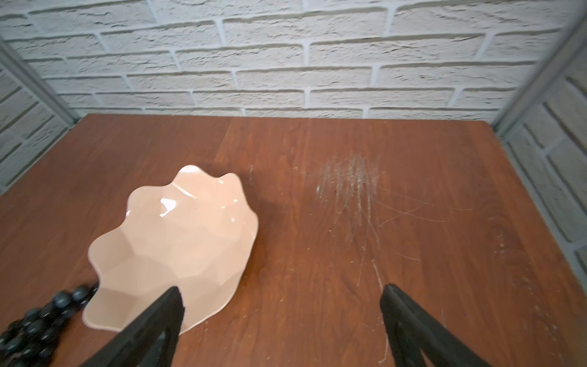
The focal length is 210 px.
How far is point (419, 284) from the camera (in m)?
0.293
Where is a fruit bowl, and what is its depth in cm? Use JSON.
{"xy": [182, 240], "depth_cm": 36.6}
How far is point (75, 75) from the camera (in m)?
0.576
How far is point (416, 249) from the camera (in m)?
0.320
